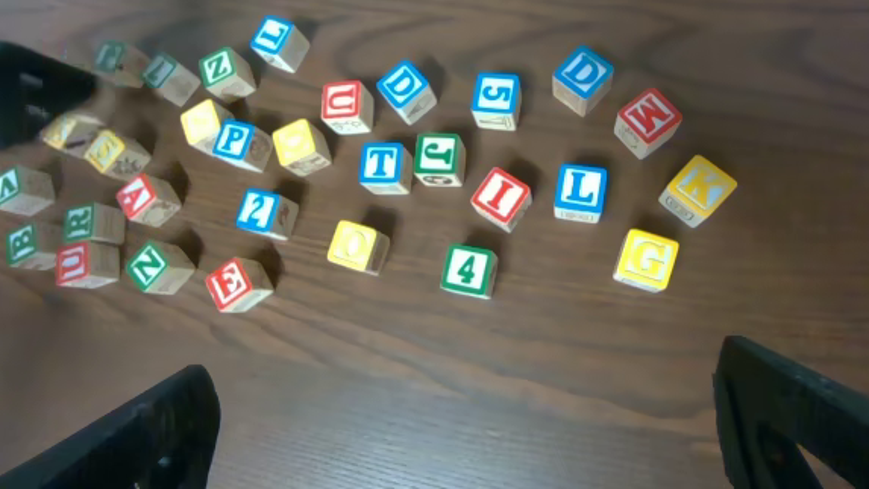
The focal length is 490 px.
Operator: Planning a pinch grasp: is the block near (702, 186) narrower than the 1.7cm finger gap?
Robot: nope
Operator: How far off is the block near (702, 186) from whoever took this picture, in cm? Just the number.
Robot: 30.2
